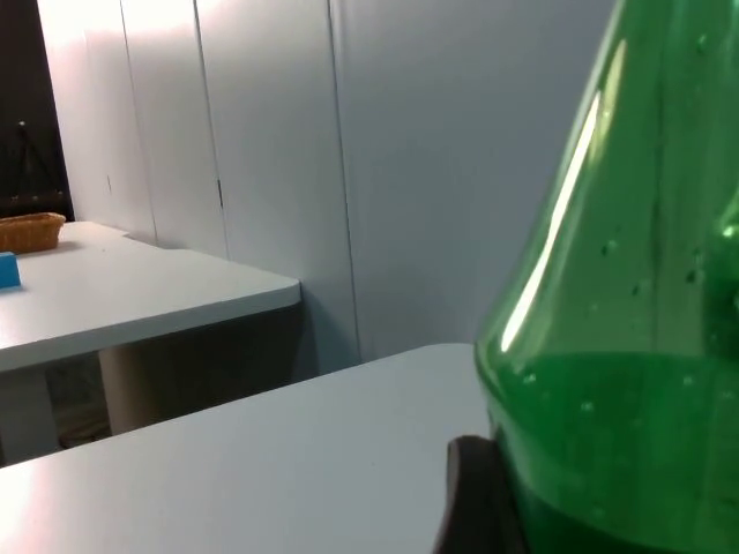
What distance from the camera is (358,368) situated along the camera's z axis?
595mm

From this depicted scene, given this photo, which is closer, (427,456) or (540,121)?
(427,456)

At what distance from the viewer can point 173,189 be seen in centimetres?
131.7

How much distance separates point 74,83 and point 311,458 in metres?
1.641

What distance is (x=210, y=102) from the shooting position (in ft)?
3.580

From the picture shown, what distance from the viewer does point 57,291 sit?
1.059 m

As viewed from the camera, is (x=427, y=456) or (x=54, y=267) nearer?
(x=427, y=456)

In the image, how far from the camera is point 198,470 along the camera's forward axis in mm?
437

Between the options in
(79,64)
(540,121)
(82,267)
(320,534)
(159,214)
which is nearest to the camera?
(320,534)

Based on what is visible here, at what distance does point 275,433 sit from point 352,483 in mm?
94

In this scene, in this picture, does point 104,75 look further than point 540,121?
Yes

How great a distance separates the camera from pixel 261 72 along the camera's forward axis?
0.939 meters

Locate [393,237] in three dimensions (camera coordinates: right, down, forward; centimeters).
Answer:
(2.6, -6.3, 74.0)

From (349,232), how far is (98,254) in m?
0.751

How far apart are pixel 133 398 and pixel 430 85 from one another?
4.459 ft

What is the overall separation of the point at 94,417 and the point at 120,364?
62.7 cm

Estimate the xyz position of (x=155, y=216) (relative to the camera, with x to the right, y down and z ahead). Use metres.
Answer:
(-0.431, -0.164, 1.433)

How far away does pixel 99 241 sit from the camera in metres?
1.563

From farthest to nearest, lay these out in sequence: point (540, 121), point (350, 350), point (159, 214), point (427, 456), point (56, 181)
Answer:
point (56, 181) > point (159, 214) > point (350, 350) > point (540, 121) > point (427, 456)

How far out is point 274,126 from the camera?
0.934m

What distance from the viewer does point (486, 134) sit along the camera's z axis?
59.5cm

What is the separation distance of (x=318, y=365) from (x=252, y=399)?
1.290 ft

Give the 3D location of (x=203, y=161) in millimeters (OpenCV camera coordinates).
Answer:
(-273, -226, 1173)
